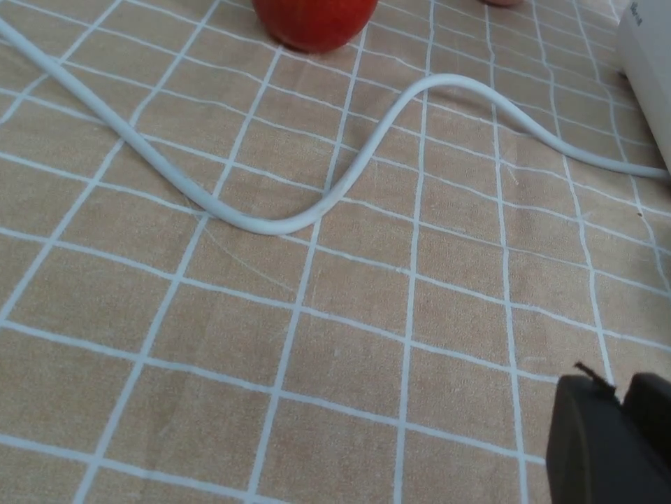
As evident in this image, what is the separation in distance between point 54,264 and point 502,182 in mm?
234

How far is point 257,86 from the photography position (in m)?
0.338

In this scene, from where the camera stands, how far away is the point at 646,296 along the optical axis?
318mm

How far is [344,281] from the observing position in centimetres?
25.9

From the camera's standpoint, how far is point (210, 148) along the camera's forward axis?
0.951 ft

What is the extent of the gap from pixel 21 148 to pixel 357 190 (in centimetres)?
14.2

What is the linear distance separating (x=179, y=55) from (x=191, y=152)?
7.7cm

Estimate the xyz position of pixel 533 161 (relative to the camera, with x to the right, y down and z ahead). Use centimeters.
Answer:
(11.9, -5.5, 37.6)

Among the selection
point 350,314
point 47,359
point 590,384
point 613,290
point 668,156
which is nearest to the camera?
point 590,384

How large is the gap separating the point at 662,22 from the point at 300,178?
12.97 inches

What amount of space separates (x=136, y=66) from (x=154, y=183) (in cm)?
8.4

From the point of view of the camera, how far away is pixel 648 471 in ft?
0.277

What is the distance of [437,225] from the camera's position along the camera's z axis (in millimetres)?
305

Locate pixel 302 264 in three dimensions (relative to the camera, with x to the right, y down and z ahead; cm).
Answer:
(-1.3, 0.5, 25.8)

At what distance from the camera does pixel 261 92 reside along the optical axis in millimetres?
335

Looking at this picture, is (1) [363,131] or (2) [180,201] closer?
(2) [180,201]

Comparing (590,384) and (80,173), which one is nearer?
(590,384)

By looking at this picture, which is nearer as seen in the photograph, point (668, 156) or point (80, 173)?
point (80, 173)

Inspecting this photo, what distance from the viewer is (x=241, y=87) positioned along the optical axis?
332 mm

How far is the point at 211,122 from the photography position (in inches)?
11.94

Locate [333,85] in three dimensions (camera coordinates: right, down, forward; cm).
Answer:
(-0.1, -9.6, 36.5)

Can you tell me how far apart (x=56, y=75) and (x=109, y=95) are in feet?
0.073

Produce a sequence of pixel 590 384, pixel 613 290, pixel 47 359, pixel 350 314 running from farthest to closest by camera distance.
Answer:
pixel 613 290
pixel 350 314
pixel 47 359
pixel 590 384
